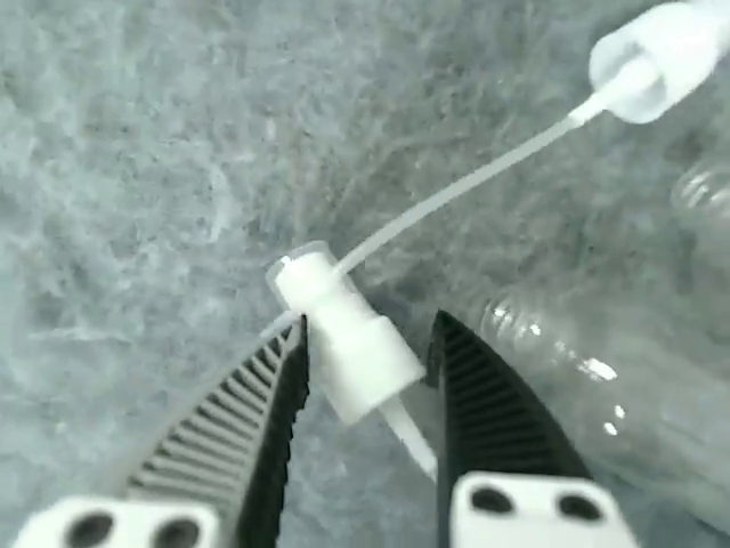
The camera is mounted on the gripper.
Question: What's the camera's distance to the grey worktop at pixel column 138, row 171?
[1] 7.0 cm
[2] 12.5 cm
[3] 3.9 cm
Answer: 2

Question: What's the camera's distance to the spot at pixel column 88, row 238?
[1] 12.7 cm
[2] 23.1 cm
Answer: 1

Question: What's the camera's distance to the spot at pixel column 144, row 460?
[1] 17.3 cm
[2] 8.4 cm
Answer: 2

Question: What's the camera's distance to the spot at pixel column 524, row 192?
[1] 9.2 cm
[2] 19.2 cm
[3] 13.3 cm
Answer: 3

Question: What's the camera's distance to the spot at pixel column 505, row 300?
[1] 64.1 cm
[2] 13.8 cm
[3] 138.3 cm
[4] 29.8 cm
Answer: 2

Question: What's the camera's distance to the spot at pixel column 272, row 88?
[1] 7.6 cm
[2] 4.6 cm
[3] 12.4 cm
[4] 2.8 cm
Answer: 3

